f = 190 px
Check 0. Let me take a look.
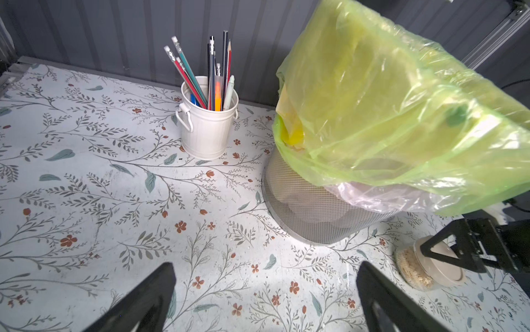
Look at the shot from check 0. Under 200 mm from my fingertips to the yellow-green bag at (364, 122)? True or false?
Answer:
True.
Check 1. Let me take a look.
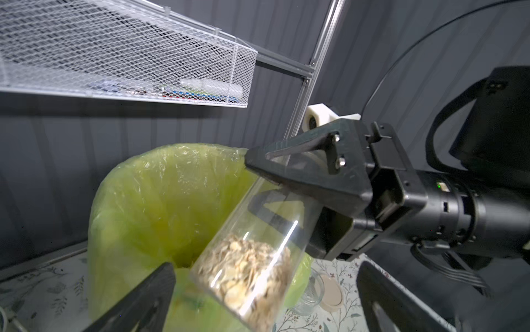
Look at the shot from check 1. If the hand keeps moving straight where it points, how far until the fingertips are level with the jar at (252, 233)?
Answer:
14 mm.
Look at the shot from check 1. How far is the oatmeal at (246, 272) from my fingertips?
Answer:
10 mm.
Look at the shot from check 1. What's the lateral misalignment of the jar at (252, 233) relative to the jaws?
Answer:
7 mm to the left.
